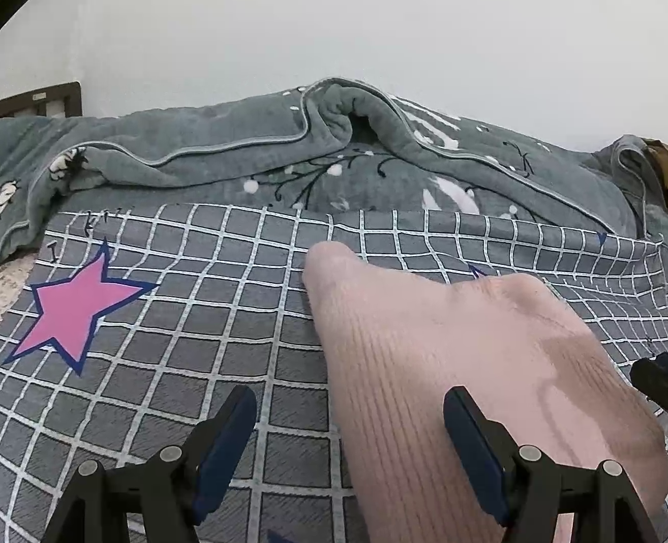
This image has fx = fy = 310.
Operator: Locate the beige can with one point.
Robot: I don't see the beige can anywhere in the frame.
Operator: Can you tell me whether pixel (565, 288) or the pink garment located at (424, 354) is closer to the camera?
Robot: The pink garment located at (424, 354) is nearer the lens.
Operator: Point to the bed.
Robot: (100, 413)
